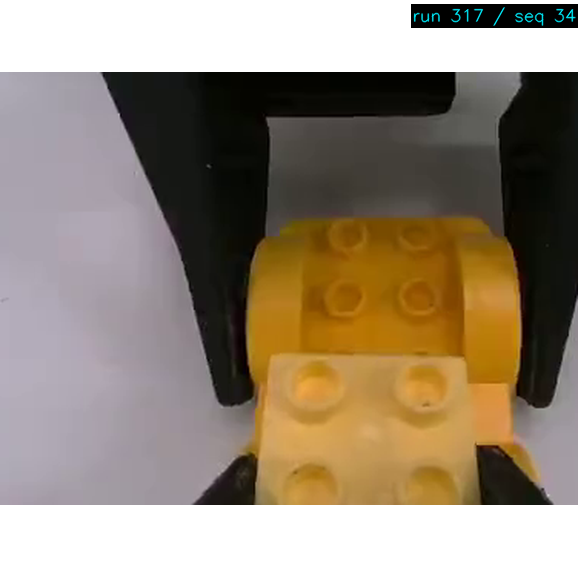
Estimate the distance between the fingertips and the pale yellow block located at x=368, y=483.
1.1 cm
